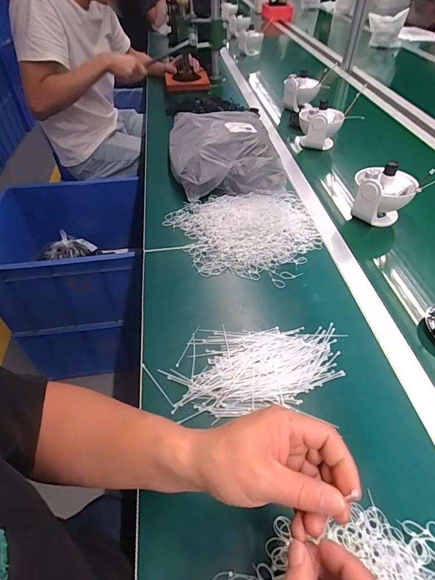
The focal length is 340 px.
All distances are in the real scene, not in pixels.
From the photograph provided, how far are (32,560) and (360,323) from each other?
47.6 centimetres

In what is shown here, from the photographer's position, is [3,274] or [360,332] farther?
[3,274]

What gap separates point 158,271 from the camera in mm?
607

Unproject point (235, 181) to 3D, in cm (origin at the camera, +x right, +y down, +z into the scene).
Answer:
(4.0, -23.9, 75.5)

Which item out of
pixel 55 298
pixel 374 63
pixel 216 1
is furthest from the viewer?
pixel 374 63

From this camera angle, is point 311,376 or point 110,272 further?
point 110,272

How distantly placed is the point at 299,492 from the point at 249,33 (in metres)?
1.91

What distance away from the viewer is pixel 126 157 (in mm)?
1250

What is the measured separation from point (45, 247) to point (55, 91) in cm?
48.2

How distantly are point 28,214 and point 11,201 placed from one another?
6.1 cm

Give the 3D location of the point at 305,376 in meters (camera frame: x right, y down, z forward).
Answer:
(0.118, 0.116, 0.459)

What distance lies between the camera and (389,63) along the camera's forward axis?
184.3 cm

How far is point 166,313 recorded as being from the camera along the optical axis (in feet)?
1.77

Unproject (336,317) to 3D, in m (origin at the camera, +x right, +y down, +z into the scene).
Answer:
(0.185, 0.042, 0.530)

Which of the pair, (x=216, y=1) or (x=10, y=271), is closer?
(x=10, y=271)

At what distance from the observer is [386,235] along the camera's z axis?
2.276 ft

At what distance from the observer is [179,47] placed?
44.14 inches

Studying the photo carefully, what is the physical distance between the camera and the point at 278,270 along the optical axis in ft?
1.99

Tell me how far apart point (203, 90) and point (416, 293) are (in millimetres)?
1012

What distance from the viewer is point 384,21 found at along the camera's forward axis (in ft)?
5.43

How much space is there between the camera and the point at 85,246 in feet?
4.00

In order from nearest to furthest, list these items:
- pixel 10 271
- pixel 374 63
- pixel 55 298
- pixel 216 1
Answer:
pixel 10 271 < pixel 55 298 < pixel 216 1 < pixel 374 63

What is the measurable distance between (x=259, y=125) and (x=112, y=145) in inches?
24.01
